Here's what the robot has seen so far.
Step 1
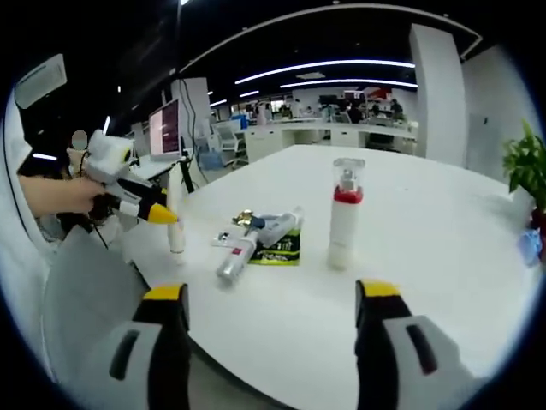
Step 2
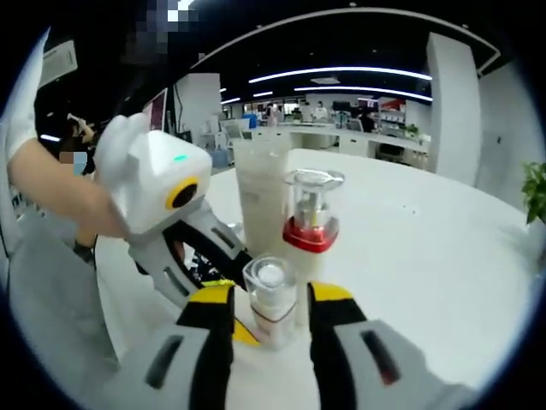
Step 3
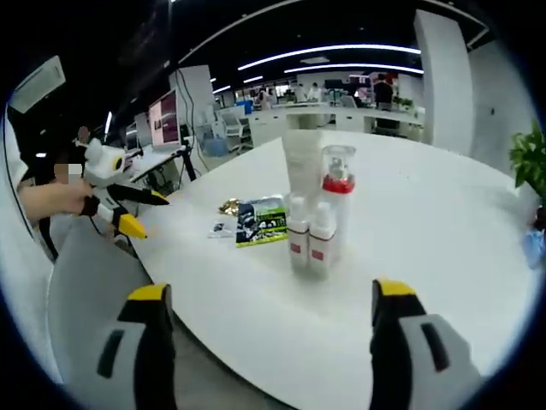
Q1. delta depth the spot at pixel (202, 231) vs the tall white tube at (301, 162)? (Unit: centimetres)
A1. 14.8 cm.

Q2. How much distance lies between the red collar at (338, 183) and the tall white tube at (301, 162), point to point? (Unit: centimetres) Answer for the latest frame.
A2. 5.7 cm.

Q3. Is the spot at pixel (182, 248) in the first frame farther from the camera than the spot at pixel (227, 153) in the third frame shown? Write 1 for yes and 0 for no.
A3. 0

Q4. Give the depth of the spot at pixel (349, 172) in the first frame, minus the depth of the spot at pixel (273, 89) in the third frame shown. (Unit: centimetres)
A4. -452.2 cm.

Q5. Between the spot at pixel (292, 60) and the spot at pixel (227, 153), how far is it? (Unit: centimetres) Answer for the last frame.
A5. 373.9 cm.

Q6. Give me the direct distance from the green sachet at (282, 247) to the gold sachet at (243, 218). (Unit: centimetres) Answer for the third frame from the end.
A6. 14.4 cm.

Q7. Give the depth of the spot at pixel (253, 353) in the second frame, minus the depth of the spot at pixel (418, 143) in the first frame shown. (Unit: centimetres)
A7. -184.0 cm.

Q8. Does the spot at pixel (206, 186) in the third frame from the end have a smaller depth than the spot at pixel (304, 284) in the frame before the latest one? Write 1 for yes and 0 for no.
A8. 0

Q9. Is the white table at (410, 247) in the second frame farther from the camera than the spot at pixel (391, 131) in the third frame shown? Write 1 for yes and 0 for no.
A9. 0

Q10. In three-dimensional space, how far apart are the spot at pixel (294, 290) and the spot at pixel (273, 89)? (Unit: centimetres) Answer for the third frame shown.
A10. 580.5 cm.

